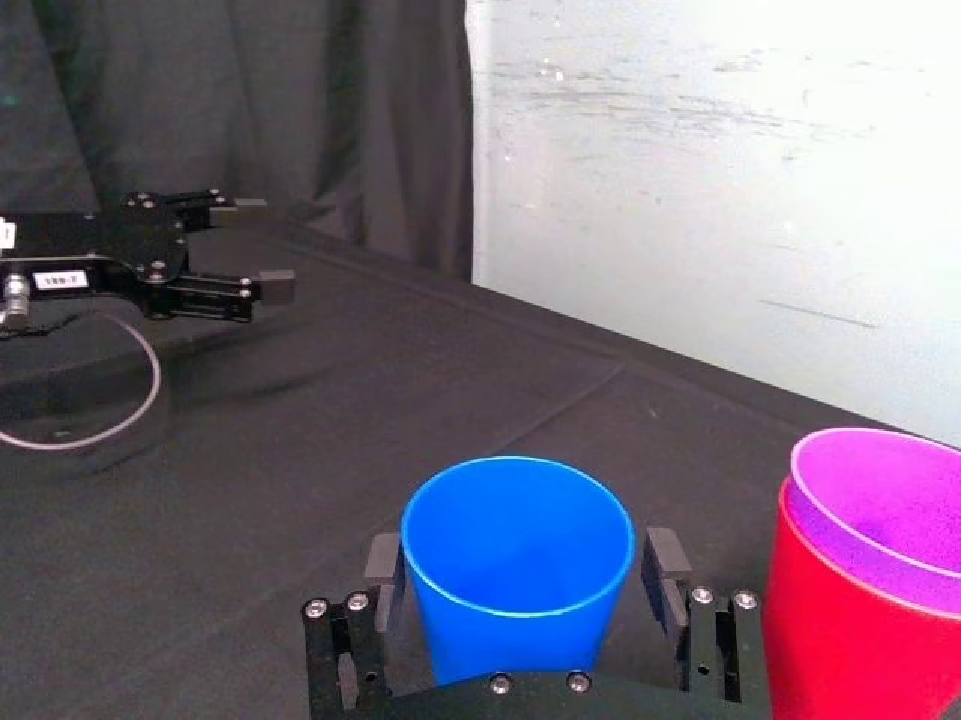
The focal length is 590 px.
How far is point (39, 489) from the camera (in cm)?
29.7
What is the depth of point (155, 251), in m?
0.308
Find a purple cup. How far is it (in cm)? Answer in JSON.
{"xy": [873, 494], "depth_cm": 19.2}
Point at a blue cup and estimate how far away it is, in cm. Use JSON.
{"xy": [518, 543], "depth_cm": 20.3}
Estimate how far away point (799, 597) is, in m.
0.166
